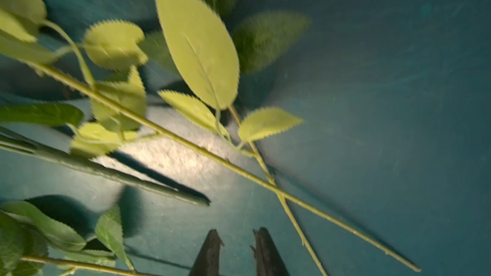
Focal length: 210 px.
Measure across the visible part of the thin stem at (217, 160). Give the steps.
True span: about 38.3 cm
Opposite edges: (33, 62), (419, 268)
Span in the image = sqrt((419 - 33)^2 + (268 - 62)^2) = 438 px
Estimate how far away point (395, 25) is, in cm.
14.5
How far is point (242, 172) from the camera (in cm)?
16.8
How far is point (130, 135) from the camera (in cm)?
14.4
